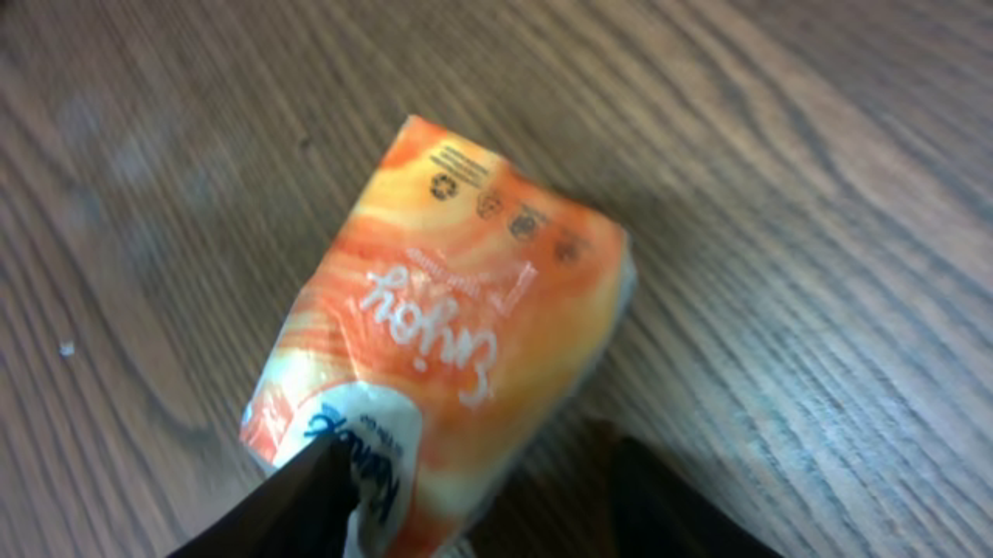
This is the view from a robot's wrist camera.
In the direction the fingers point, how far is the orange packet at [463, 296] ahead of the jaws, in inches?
0.3 in
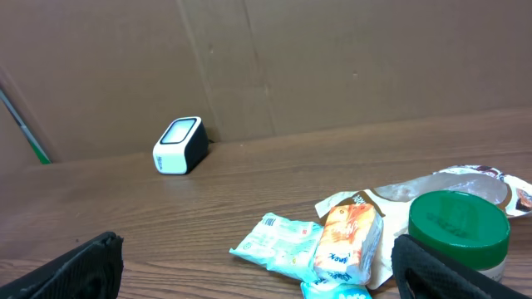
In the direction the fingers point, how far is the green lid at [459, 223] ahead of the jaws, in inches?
3.6 in
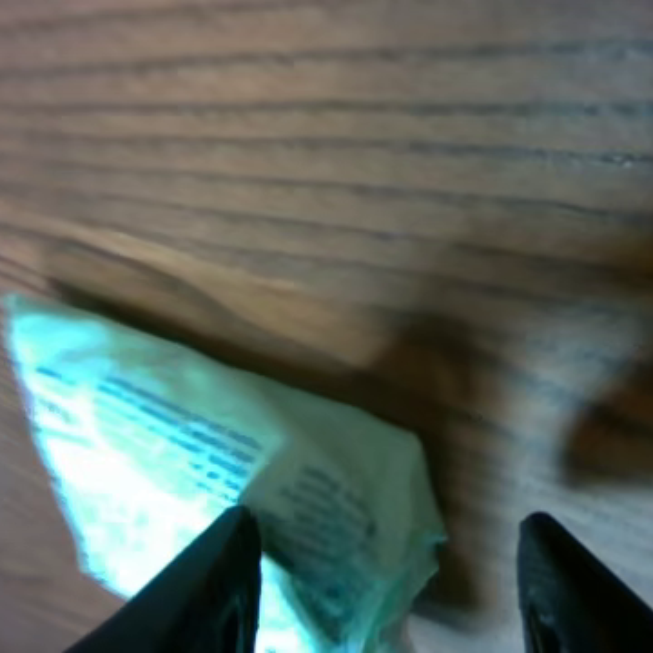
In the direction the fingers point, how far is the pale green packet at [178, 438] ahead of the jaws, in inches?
0.6 in
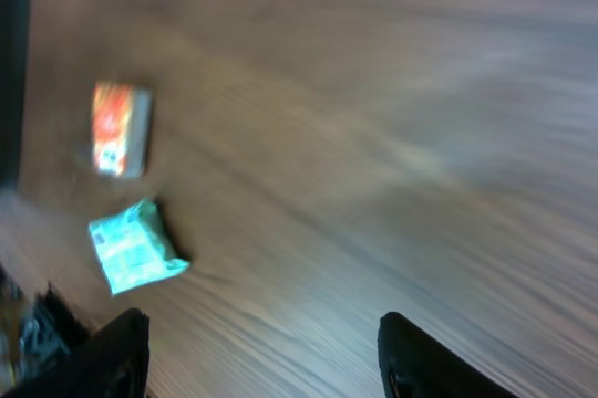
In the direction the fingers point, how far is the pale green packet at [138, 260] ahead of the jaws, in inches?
7.8 in
